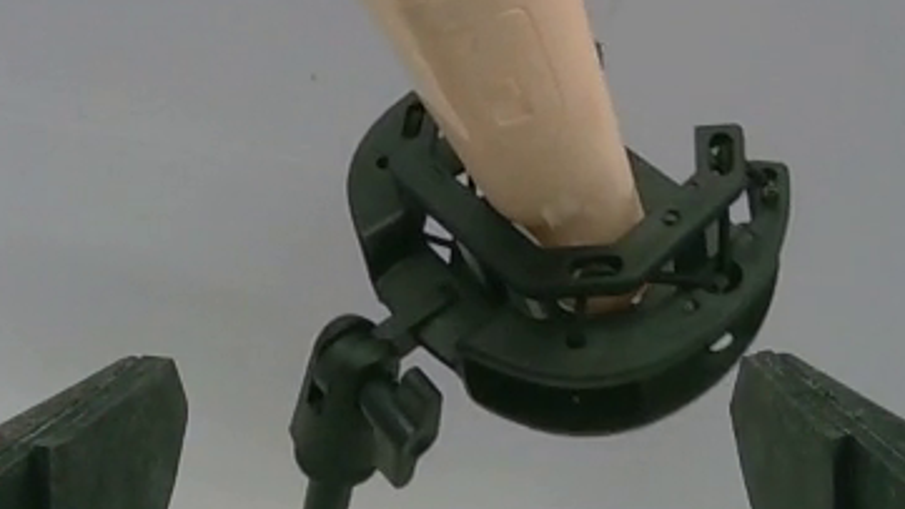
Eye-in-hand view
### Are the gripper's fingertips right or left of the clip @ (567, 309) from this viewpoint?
left

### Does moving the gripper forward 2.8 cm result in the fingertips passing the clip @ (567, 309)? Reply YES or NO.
NO

